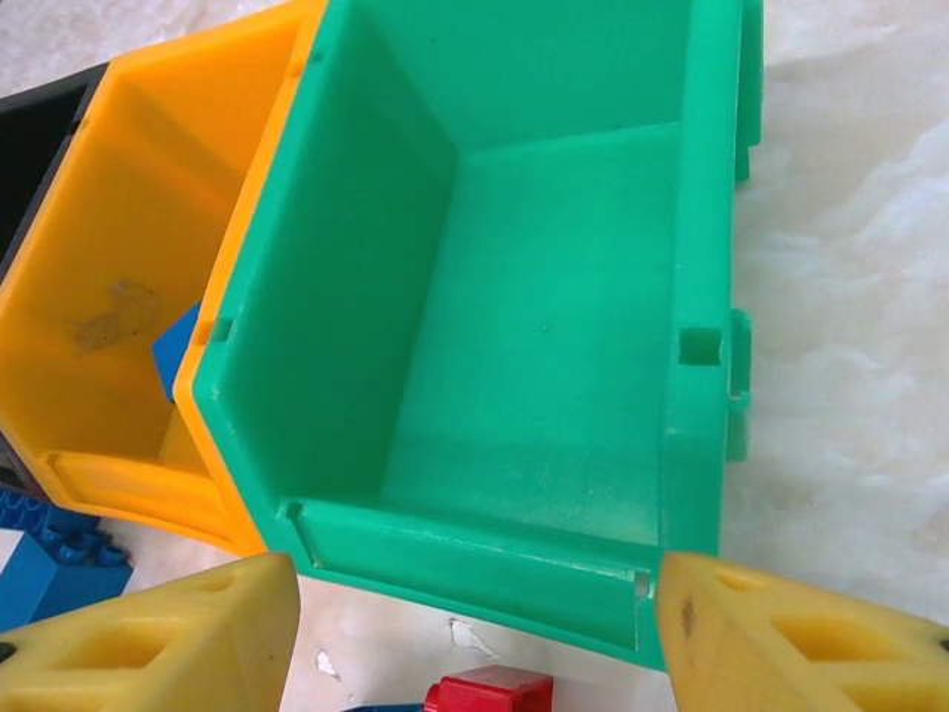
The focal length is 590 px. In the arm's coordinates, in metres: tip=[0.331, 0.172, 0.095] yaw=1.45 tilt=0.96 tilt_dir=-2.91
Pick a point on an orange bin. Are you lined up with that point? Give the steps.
Orange bin: at (159, 177)
Going straight down, the gripper lands at: (564, 594)
Error right in the picture ≈ -0.165 m
Error up in the picture ≈ 0.172 m
Picture right, in the arm's axes = (cos(yaw), sin(yaw)) = (cos(1.45), sin(1.45)) = (0.121, 0.993)
Picture up, in the arm's axes = (-sin(yaw), cos(yaw)) = (-0.993, 0.121)
Move = error right × picture right + error up × picture up = -0.165 × (0.121, 0.993) + 0.172 × (-0.993, 0.121) = (-0.191, -0.143) m
New position = tip + move = (0.331, 0.172) + (-0.191, -0.143) = (0.140, 0.029) m
Length of the move = √((-0.191)² + (-0.143)²) = 0.239 m
Lined up (within 0.02 m)? 0.239 ≥ 0.02, so no
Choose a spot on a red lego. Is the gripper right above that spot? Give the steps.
Red lego: at (496, 689)
Going straight down, the gripper lands at: (564, 594)
Error right in the picture ≈ -0.022 m
Error up in the picture ≈ -0.020 m
Picture right, in the arm's axes = (cos(yaw), sin(yaw)) = (cos(1.45), sin(1.45)) = (0.121, 0.993)
Picture up, in the arm's axes = (-sin(yaw), cos(yaw)) = (-0.993, 0.121)
Move = error right × picture right + error up × picture up = -0.022 × (0.121, 0.993) + (-0.020) × (-0.993, 0.121) = (0.017, -0.024) m
New position = tip + move = (0.331, 0.172) + (0.017, -0.024) = (0.348, 0.148) m
Length of the move = √(0.017² + (-0.024)²) = 0.029 m
Lined up (within 0.02 m)? 0.029 ≥ 0.02, so no
